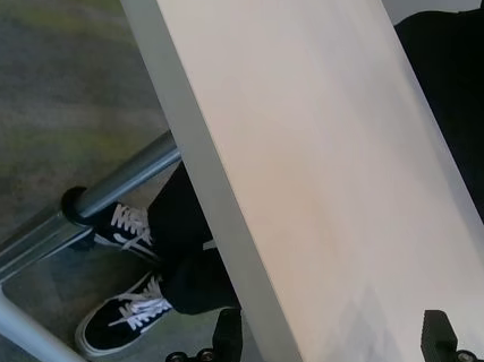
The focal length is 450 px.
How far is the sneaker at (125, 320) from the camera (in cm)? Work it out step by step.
Actual span ≈ 10.0 cm
Edges: (109, 299), (138, 337)
Span in pixels = √((138 - 109)² + (337 - 299)²) = 48 px
Distance = focal length · actual span / span in pixels = 450 · 10.0 / 48 = 93.8 cm
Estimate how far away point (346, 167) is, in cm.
22.9
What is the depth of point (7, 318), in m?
0.700
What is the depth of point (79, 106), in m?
1.074
